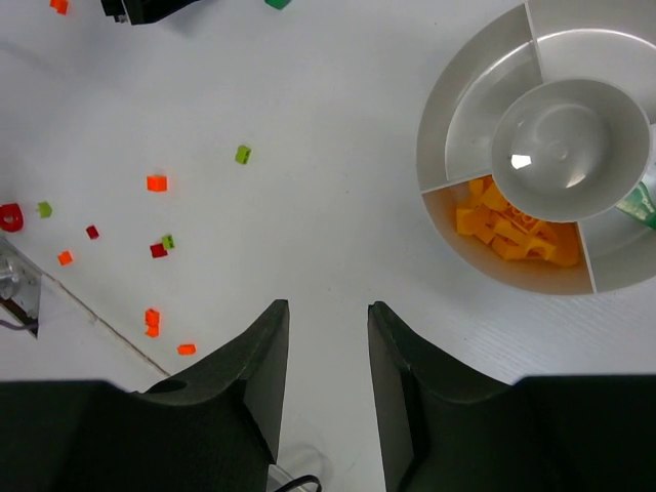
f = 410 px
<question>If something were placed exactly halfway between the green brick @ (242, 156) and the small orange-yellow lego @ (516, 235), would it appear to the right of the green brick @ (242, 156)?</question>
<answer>yes</answer>
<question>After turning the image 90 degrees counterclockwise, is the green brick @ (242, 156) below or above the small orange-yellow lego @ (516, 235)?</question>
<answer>below</answer>
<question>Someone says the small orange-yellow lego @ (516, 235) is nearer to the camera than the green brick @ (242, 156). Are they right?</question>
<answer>yes</answer>
